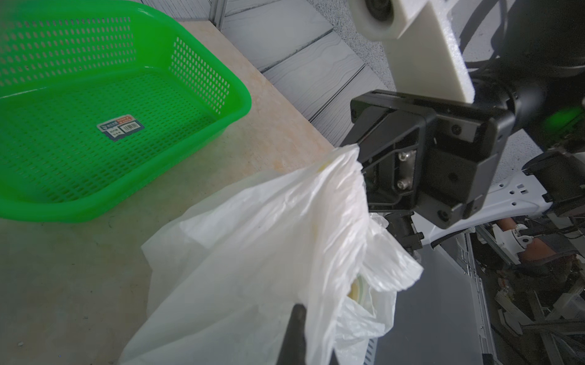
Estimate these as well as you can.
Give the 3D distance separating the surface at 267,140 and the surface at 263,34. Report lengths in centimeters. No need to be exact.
~36 cm.
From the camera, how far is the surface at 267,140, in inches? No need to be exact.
~21 in.
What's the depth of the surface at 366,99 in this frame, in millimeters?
~157 mm.
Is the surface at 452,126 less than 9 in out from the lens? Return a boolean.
True
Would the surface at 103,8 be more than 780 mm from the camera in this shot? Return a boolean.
False
